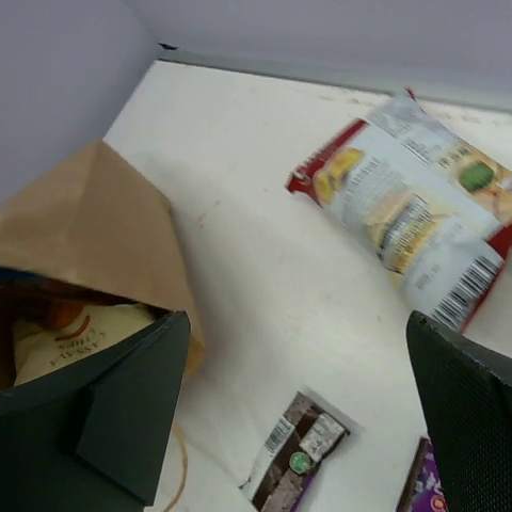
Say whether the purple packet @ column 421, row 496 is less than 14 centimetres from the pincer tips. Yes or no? no
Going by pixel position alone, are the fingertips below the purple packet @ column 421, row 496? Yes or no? no
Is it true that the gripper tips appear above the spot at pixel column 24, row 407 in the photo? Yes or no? yes
